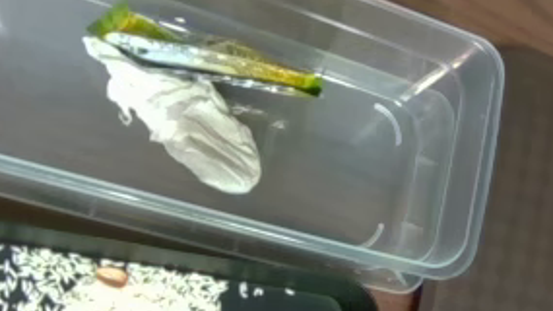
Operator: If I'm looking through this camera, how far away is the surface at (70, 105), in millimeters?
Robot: 383
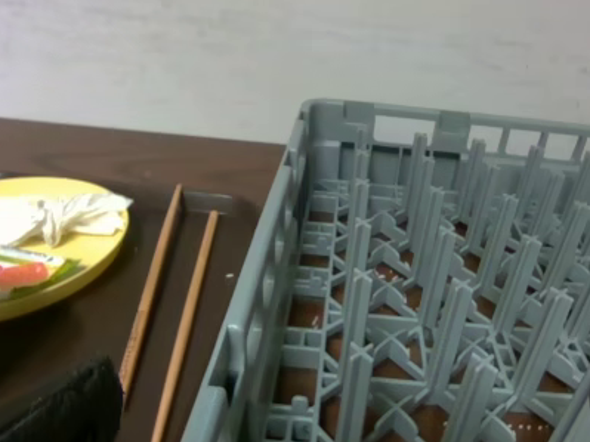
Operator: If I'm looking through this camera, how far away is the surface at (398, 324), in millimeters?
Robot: 329
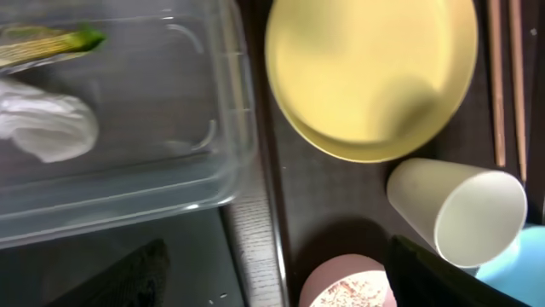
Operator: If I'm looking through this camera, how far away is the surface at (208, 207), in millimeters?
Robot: 250
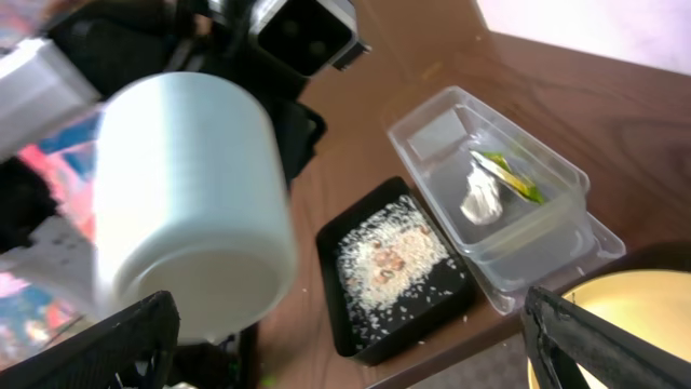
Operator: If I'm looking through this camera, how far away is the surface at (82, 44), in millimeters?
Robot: 238
